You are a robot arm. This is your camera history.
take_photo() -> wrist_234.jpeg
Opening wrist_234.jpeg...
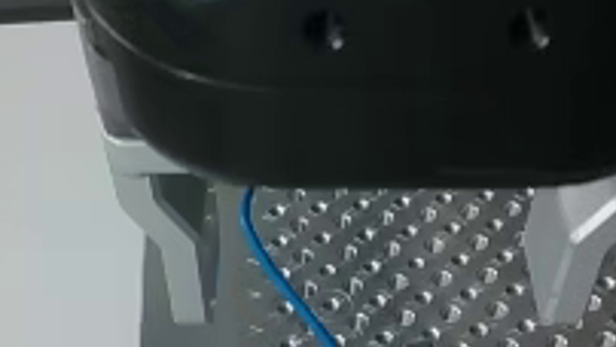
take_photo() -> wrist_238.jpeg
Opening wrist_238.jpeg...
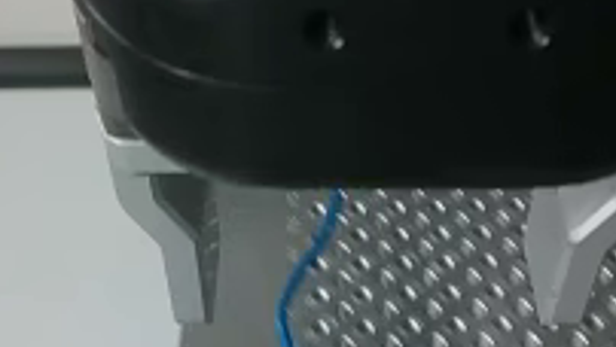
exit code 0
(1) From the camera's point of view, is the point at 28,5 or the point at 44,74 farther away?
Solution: point at 28,5
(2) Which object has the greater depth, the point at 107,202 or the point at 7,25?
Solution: point at 7,25
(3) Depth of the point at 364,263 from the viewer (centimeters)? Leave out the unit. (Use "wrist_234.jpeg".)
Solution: 41.3
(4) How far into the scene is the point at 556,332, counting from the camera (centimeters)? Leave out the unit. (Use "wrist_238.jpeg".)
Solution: 39.8
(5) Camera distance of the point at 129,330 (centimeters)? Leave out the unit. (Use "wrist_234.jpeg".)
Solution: 40.0
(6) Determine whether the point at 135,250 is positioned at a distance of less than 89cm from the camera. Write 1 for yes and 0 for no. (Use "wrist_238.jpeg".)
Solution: 1
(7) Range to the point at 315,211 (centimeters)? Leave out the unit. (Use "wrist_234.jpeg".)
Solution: 44.0
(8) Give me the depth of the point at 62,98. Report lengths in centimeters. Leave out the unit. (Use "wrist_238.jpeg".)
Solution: 62.0
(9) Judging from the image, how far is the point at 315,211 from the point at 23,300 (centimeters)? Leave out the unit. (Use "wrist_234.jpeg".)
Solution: 14.1
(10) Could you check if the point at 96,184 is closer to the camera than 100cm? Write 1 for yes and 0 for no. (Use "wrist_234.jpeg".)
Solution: 1
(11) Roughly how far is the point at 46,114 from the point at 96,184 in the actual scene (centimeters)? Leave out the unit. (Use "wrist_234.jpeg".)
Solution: 7.6
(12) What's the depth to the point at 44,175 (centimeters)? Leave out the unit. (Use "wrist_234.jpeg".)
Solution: 48.9
